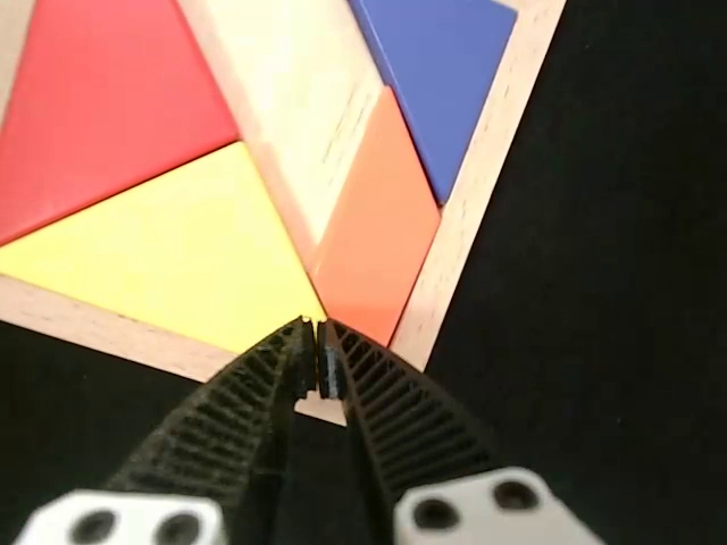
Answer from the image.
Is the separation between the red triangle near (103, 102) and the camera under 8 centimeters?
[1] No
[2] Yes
1
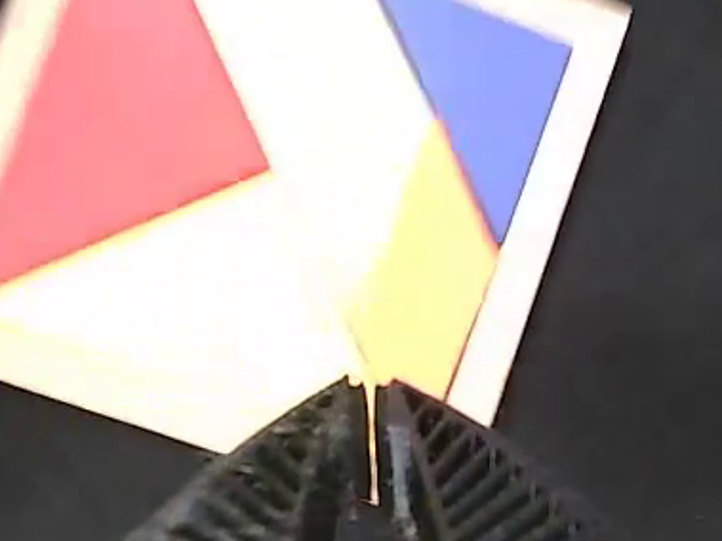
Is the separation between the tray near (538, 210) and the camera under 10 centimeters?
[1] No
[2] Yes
1
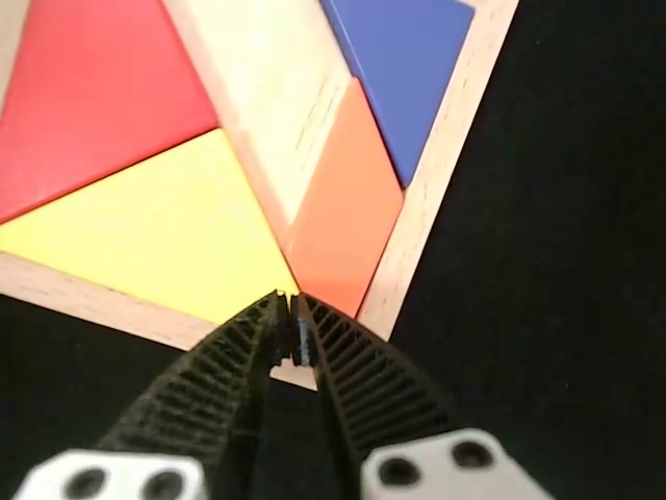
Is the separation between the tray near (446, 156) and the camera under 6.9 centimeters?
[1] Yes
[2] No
2
